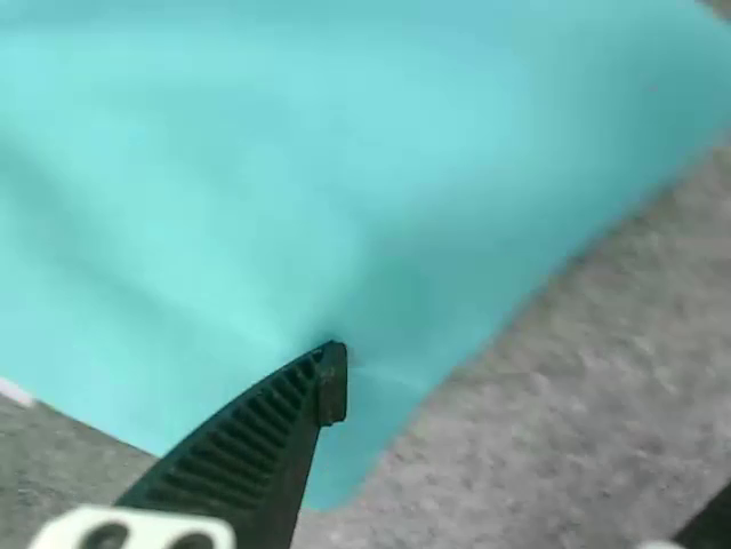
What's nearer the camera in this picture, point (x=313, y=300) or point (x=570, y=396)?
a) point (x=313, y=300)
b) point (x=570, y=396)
a
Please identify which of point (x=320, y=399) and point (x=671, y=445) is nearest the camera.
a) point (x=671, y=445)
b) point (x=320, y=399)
b
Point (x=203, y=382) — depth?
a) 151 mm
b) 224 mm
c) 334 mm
a
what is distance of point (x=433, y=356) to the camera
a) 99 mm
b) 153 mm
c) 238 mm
b
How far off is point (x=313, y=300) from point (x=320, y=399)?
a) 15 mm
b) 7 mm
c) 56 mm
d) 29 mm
d
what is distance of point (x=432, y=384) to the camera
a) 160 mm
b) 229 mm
a
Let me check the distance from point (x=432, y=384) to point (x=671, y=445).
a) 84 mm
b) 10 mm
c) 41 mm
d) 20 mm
a
